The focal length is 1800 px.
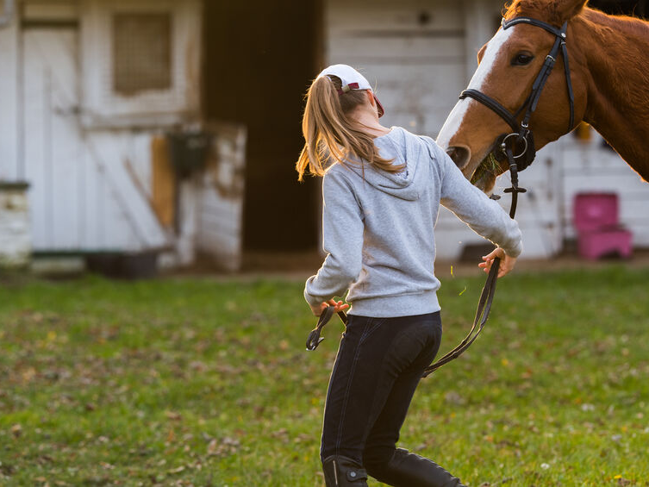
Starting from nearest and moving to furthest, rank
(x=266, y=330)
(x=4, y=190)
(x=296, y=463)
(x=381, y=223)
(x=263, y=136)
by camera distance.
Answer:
1. (x=381, y=223)
2. (x=296, y=463)
3. (x=266, y=330)
4. (x=4, y=190)
5. (x=263, y=136)

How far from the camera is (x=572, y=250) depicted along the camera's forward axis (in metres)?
21.4

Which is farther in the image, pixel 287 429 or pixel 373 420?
pixel 287 429

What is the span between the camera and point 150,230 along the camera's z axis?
67.3ft

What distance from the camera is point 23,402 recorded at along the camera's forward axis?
35.7 ft

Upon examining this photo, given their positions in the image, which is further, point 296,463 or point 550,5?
point 296,463

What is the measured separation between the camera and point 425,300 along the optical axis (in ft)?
17.8

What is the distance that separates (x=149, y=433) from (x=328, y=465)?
442 cm

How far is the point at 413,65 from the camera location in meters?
21.0

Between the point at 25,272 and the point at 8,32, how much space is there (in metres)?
2.89

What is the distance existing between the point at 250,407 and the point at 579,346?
3339 mm

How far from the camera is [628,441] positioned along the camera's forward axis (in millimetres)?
8843

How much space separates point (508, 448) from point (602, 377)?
2.89 metres

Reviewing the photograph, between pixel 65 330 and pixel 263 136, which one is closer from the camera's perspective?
pixel 65 330

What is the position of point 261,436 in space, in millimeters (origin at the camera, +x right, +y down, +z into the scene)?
(-333, 1022, 9512)

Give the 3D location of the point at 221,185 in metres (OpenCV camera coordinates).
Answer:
(-1.15, -0.64, 20.05)

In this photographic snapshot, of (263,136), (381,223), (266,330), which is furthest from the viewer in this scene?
(263,136)

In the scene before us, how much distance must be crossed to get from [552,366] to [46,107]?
948 cm

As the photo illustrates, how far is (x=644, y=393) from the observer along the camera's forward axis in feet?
35.7

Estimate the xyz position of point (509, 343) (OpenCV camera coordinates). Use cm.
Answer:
(141, 76, 1362)

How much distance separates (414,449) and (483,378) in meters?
3.02

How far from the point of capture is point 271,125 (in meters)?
26.9

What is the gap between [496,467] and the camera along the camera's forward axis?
8.11m
